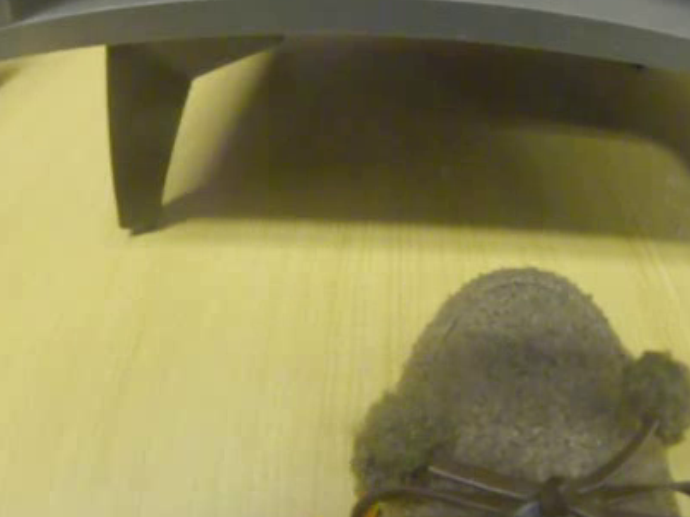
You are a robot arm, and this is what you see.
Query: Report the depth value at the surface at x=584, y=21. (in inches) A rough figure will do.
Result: Depth: 5 in.
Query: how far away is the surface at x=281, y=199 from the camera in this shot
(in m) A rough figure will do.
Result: It's roughly 0.26 m from the lens.
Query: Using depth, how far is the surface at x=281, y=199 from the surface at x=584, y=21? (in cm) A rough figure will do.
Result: My estimate is 16 cm.
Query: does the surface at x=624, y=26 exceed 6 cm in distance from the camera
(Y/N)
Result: Y
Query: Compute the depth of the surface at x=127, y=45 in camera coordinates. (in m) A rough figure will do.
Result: Roughly 0.18 m.
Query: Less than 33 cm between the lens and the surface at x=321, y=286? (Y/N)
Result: Y
